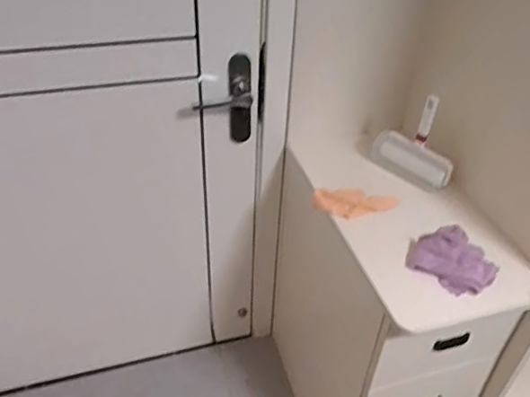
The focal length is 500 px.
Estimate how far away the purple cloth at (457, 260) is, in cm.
93.4
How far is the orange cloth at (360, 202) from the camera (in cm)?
107.3
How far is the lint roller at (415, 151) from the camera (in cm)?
109.0
